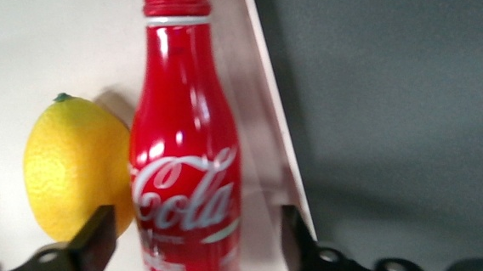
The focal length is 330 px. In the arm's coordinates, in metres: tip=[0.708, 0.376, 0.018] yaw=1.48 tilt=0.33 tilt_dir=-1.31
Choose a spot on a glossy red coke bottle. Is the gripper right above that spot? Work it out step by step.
Glossy red coke bottle: at (184, 179)
Spot straight below the gripper: (194, 215)
Gap right in the picture ≈ 0.005 m, after correcting for the viewing angle (in raw pixels, the point is left of the landing spot)
Gap up in the picture ≈ 0.030 m
Picture right, in the arm's axes = (cos(yaw), sin(yaw)) = (cos(1.48), sin(1.48)) = (0.091, 0.996)
Picture up, in the arm's axes = (-sin(yaw), cos(yaw)) = (-0.996, 0.091)
Move = gap right * picture right + gap up * picture up = 0.005 * (0.091, 0.996) + 0.030 * (-0.996, 0.091) = (-0.029, 0.008) m
New position = tip + move = (0.708, 0.376) + (-0.029, 0.008) = (0.679, 0.384) m
Length of the move = sqrt((-0.029)^2 + 0.008^2) = 0.030 m
Lined up (within 0.02 m)? 0.030 >= 0.02, so no
